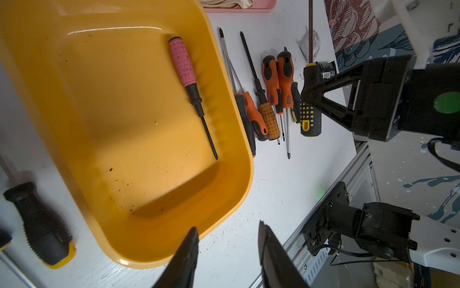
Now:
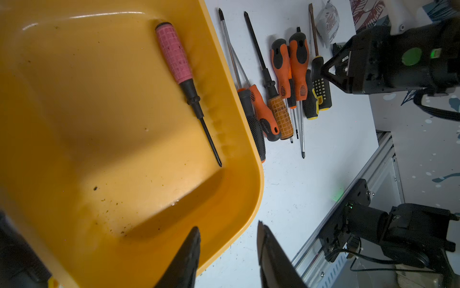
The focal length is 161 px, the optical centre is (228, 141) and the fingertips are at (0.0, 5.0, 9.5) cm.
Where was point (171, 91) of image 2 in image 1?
[178, 92]
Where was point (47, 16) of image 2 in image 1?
[84, 26]
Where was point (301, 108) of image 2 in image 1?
[288, 114]
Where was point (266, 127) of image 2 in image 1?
[256, 128]
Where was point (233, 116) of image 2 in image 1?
[230, 116]
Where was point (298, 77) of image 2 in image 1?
[285, 88]
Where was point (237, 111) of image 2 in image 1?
[233, 110]
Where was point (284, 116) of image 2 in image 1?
[272, 119]
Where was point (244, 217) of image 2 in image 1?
[234, 202]
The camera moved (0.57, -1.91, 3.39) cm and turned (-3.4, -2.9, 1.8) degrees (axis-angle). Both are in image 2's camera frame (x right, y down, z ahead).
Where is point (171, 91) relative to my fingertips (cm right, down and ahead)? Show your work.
In image 1: (178, 92)
Lens distortion: small
Corrected for the turn = (178, 92) rotated by (3.4, 2.9, -1.8) degrees = (184, 84)
Parallax in x = 184 - 171 = 13 px
Pixels from centre = 184 - 228 = -44 px
Depth = (focal length × move right - pixels from centre × move ahead) / parallax = (161 × 0.57 - (-44) × 3.39) / 13 = (91.77 - (-149.16)) / 13 = 240.93 / 13 = 18.5 cm
Right of the camera ≈ -6.5 cm
Down from the camera ≈ -5.3 cm
Offset = (right, down, depth) - fingertips = (-6.5, -5.3, 18.5) - (0.0, 5.0, 9.5) = (-6.5, -10.3, 9.0) cm
Would the fingertips close on that exact spot? no
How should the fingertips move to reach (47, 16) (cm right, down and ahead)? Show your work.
In image 1: (84, 26)
Lens distortion: small
Corrected for the turn = (84, 26) rotated by (3.4, 2.9, -1.8) degrees = (89, 21)
Parallax in x = 89 - 47 = 42 px
Pixels from centre = 89 - 228 = -139 px
Depth = (focal length × move right - pixels from centre × move ahead) / parallax = (161 × 0.57 - (-139) × 3.39) / 42 = (91.77 - (-471.21)) / 42 = 562.98 / 42 = 13.4 cm
Right of the camera ≈ -15.2 cm
Down from the camera ≈ -9.7 cm
Offset = (right, down, depth) - fingertips = (-15.2, -9.7, 13.4) - (0.0, 5.0, 9.5) = (-15.2, -14.7, 3.9) cm
Would the fingertips close on that exact spot? no
